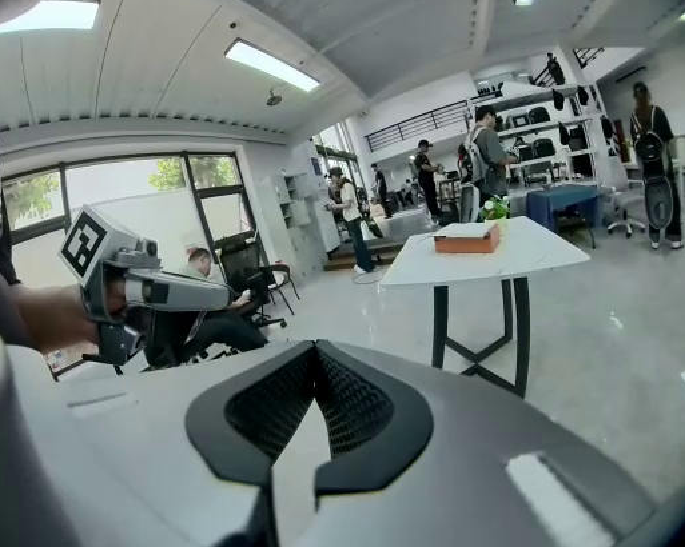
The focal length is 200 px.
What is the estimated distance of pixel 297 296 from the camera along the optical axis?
9.271 feet

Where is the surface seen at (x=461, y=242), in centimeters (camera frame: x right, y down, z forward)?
(48.4, -11.5, 76.4)

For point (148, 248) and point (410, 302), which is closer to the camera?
point (148, 248)

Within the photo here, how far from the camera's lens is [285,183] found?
9.859 ft

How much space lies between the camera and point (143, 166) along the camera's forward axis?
5.540 ft

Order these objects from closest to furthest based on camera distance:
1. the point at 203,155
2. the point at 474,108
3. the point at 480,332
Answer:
the point at 480,332 → the point at 474,108 → the point at 203,155

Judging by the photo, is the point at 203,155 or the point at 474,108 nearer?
the point at 474,108

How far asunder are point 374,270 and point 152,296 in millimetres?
3018

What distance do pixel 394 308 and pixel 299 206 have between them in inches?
87.51

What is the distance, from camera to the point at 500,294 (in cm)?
158.0

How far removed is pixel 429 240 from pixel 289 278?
1.903 meters

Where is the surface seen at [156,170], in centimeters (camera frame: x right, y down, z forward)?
(-252.3, -134.5, 185.2)

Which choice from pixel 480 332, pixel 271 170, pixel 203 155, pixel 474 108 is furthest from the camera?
pixel 271 170

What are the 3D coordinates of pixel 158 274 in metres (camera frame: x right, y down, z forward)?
(-0.180, 0.007, 0.153)

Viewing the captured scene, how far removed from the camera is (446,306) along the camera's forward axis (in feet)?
2.772

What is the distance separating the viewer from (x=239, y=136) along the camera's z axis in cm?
257.5

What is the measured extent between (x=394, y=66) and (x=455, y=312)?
3338mm

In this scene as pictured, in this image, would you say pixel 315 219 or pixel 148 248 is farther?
pixel 315 219

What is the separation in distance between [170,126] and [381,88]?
127.52 inches

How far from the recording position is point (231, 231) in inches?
118.17

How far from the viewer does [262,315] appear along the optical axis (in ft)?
6.849

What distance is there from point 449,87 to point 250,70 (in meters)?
7.208

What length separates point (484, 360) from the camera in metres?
1.075
